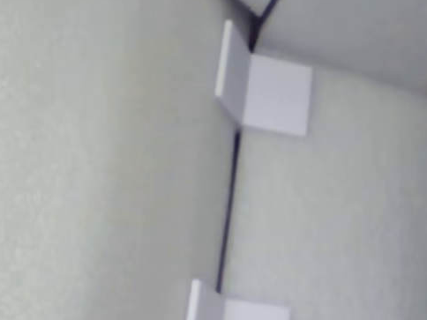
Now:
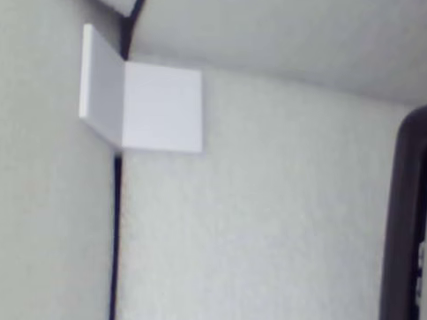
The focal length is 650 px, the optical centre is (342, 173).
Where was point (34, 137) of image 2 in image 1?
[182, 108]
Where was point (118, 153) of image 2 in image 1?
[238, 129]
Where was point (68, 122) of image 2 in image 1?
[206, 99]
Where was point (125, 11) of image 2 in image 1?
[258, 11]
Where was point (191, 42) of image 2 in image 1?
[308, 41]
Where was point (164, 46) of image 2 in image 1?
[285, 44]
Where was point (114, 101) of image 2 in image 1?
[241, 85]
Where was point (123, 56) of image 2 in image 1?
[250, 49]
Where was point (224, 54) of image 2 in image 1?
[334, 53]
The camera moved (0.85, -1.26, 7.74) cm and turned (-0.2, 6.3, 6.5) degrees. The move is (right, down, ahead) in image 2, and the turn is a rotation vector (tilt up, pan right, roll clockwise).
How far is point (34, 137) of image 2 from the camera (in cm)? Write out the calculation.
In image 1: (182, 108)
Lens distortion: too large to triangulate
Depth by eye ≈ 41.2 cm
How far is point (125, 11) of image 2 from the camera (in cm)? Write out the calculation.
In image 1: (258, 11)
Lens distortion: small
With the camera's turn undone = (258, 11) rotated by (0.2, -6.3, -6.5) degrees = (165, 20)
Shift in x = 165 - 125 = 40 px
Pixels from centre = 165 - 342 = -177 px
Depth = (focal length * move right - pixels from centre * move ahead) / shift = (650 * 0.85 - (-177) * 7.74) / 40 = (552.5 - (-1369.98)) / 40 = 1922.48 / 40 = 48.1 cm
